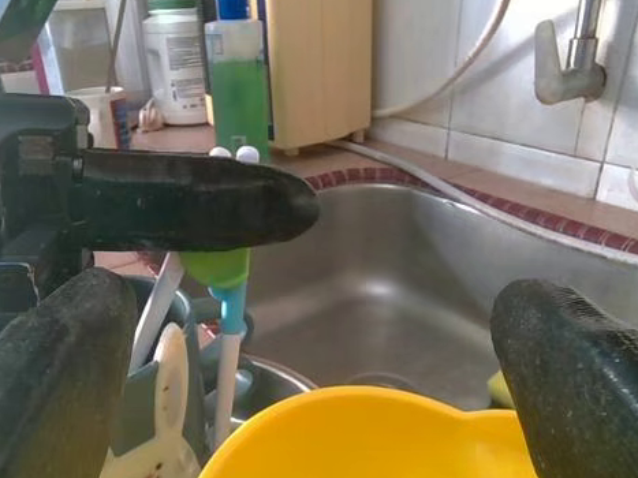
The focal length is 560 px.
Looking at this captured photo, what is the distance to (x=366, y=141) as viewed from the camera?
762 millimetres

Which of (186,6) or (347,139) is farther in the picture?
(186,6)

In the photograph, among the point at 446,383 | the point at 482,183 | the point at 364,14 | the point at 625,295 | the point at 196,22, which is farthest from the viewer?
the point at 196,22

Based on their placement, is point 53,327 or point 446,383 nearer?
point 53,327

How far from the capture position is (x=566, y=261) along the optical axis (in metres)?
0.48

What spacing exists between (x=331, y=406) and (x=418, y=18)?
0.61 m

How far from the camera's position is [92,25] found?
85.3cm

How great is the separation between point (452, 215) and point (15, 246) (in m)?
0.50

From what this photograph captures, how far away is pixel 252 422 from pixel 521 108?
0.53m

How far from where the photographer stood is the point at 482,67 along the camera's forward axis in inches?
24.18

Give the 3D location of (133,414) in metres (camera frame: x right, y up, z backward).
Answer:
(-0.055, -0.052, -0.157)

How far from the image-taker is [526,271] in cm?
52.2

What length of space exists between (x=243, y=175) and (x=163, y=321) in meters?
0.06

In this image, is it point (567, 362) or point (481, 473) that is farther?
point (481, 473)

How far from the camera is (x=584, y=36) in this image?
49.2 cm

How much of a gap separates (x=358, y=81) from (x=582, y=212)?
323 mm

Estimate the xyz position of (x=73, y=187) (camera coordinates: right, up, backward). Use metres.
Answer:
(-0.068, 0.014, -0.147)

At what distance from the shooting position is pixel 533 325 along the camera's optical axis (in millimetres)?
88

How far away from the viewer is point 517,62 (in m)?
0.58

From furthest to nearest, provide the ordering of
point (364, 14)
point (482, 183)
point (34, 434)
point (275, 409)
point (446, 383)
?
1. point (364, 14)
2. point (482, 183)
3. point (446, 383)
4. point (275, 409)
5. point (34, 434)

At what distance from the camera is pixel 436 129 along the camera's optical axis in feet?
2.26

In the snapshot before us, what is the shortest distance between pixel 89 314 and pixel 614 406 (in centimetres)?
7.0

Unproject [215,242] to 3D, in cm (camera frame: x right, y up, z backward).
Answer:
(-3.1, -0.1, -16.3)
